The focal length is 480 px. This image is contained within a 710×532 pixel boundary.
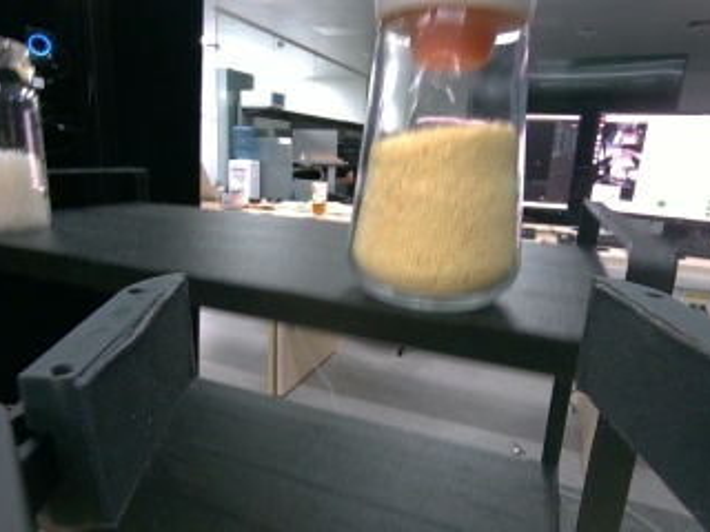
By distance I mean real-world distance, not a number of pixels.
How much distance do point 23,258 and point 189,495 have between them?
0.283m

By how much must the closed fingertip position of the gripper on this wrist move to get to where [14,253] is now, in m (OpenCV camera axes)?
(-0.189, -0.013, 0.141)

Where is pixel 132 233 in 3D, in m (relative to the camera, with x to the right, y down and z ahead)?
(-0.146, -0.021, 0.311)

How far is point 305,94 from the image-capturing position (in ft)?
18.480

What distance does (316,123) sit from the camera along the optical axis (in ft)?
18.390

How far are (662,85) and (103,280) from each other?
209.13 inches

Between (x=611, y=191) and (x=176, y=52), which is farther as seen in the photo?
(x=611, y=191)

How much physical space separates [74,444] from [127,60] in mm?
1533

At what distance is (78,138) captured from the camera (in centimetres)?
132.1

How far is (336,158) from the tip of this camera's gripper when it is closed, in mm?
5538

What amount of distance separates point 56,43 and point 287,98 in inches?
173.38

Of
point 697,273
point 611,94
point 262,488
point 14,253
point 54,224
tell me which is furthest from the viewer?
point 611,94

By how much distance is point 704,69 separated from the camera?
4771mm

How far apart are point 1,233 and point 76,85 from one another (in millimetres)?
1285

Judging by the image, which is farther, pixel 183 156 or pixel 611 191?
pixel 611 191

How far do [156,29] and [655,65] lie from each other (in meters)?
4.622

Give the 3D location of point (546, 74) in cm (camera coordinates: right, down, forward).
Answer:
(183.0, -183.6, 465.7)

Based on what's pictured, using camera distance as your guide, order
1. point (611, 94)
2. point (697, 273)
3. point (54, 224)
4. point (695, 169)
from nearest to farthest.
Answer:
point (54, 224), point (697, 273), point (695, 169), point (611, 94)

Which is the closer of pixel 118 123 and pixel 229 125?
pixel 118 123

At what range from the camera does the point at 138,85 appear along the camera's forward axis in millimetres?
1335

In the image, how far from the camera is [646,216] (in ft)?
6.124

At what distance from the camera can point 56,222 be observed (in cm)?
32.6

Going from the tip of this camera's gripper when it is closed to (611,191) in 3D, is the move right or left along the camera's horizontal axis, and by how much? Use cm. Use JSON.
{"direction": "right", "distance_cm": 98.9}

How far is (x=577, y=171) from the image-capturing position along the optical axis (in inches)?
76.10

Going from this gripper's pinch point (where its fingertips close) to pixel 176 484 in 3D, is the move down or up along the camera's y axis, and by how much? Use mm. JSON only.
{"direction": "down", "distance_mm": 199}

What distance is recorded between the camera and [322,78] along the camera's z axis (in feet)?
18.985

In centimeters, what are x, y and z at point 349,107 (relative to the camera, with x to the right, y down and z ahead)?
(-7.7, -202.4, 615.4)
